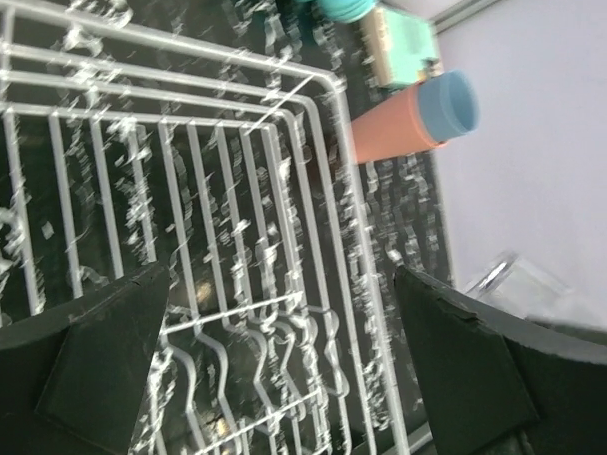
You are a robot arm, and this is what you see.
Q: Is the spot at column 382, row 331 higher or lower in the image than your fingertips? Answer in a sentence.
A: In the image, the spot at column 382, row 331 appears lower than the fingertips.
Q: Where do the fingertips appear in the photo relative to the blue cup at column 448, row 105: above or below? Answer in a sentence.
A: In the photo, the fingertips are below the blue cup at column 448, row 105.
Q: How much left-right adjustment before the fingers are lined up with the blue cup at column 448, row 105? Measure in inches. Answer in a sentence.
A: The side offset from the fingertips to the blue cup at column 448, row 105 works out to 7.2 in to the right.
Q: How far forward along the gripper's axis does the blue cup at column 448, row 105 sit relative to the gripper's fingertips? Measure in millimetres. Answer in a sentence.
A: Along the tool axis, the blue cup at column 448, row 105 sits beyond the tool tip by 309 mm.
